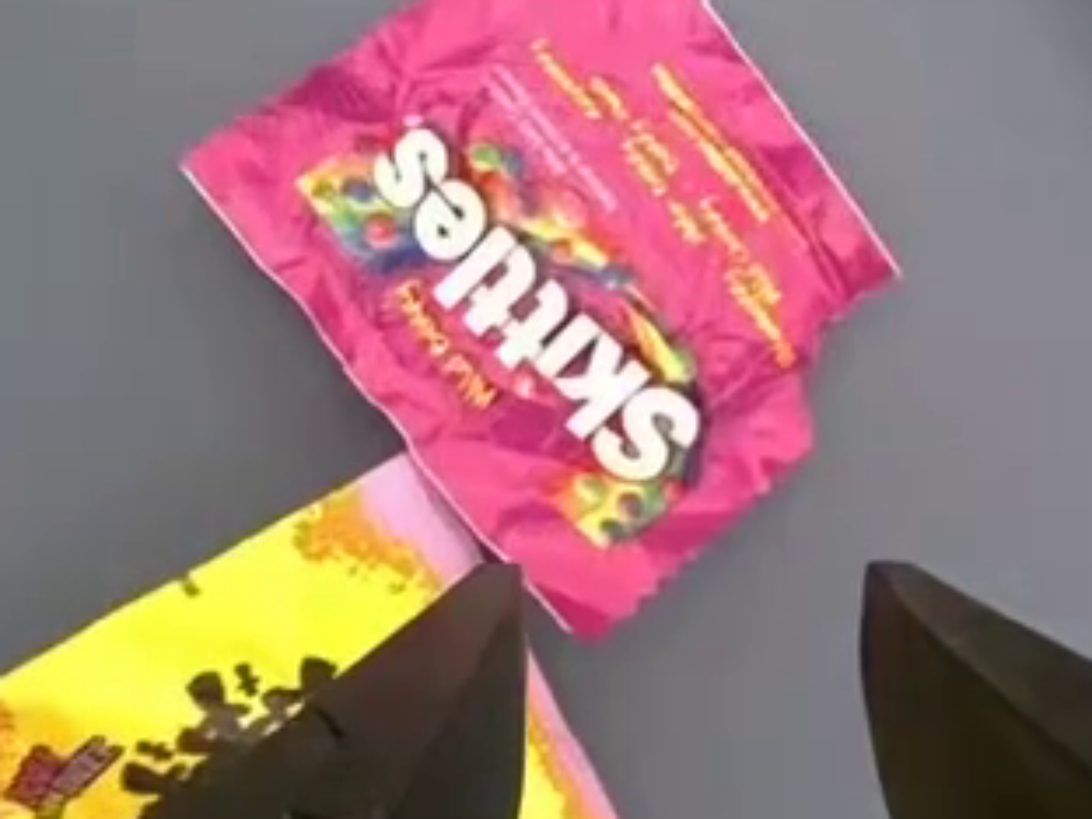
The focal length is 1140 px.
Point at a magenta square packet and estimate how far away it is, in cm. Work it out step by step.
Location: (533, 197)
Edge pixels: (391, 17), (768, 486)
Size in pixels = sqrt((768 - 391)^2 + (486 - 17)^2) = 602 px
Physical size ≈ 8.3 cm
Depth = focal length * physical size / size in pixels = 1140 * 8.3 / 602 = 15.7 cm
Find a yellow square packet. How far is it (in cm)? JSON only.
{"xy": [190, 670], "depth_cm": 14.9}
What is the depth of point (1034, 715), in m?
0.07
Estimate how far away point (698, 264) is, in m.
0.16
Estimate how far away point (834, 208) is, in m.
0.16
